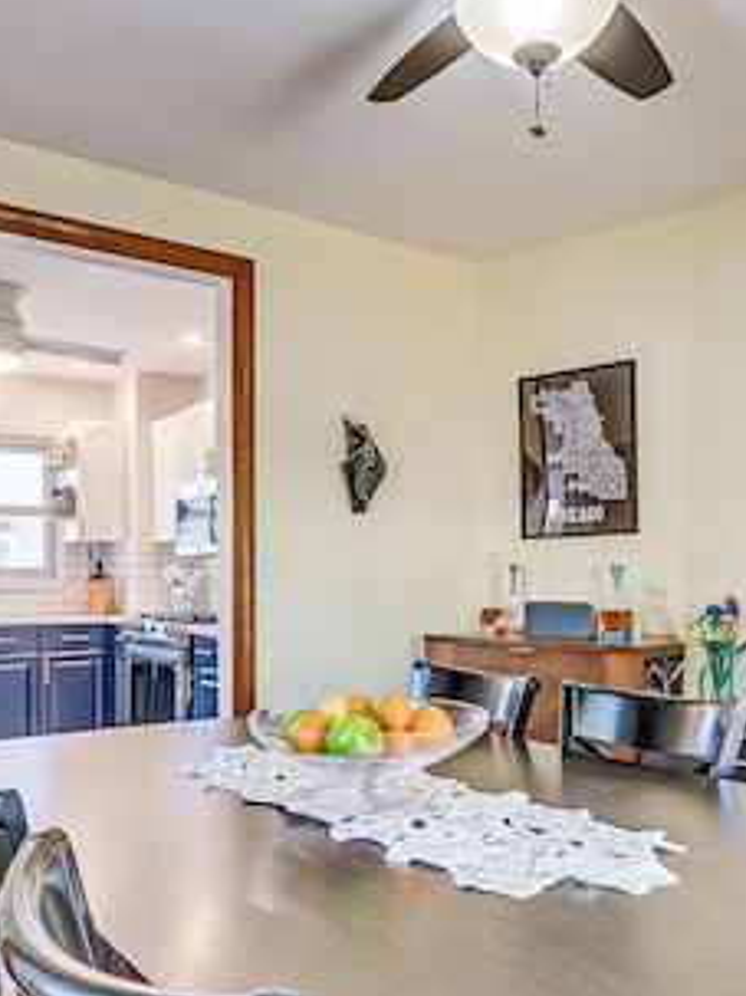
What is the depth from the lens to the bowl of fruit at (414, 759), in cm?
145.6
